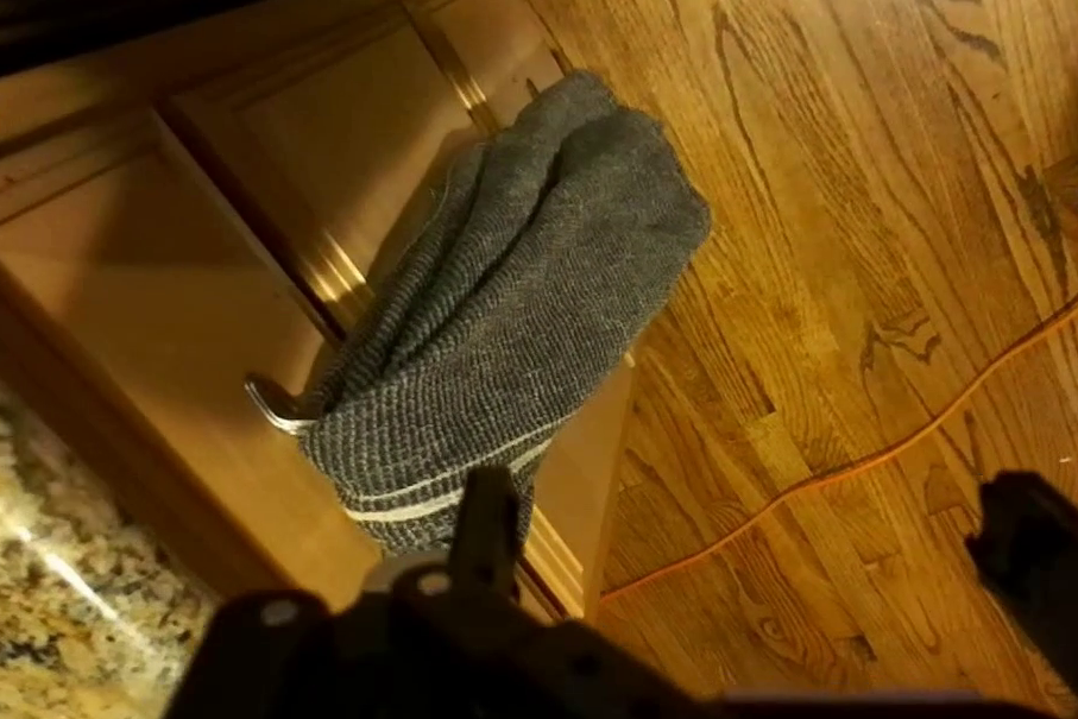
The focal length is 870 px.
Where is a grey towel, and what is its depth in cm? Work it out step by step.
Position in the image: (528, 287)
Opposite edges: (403, 257), (600, 381)
Size in the image = √((600 - 403)² + (381 - 257)²) = 233 px
True size ≈ 11.0 cm
Depth = focal length · true size / size in the image = 870 · 11.0 / 233 = 41.1 cm
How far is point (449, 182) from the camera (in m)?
0.49
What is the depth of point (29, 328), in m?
0.25
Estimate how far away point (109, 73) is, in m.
0.35
